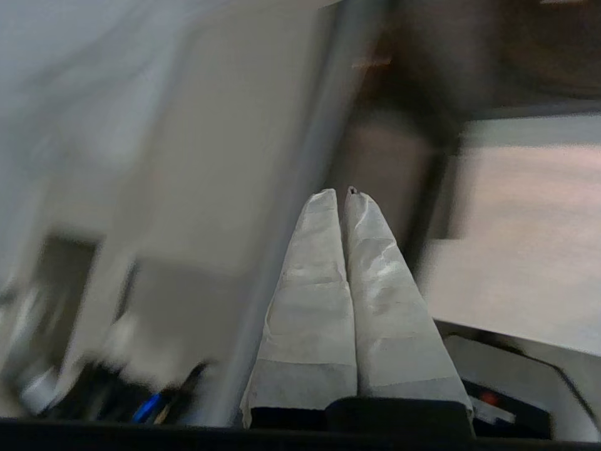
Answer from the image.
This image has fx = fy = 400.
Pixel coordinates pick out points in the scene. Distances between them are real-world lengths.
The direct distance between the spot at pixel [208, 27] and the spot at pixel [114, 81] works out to 27 cm.
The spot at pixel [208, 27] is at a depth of 101 cm.
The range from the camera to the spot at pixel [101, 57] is 98 cm.
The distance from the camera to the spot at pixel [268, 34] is 85 cm.
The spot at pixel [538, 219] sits 45 cm from the camera.
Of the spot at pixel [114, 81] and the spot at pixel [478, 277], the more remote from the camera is the spot at pixel [114, 81].
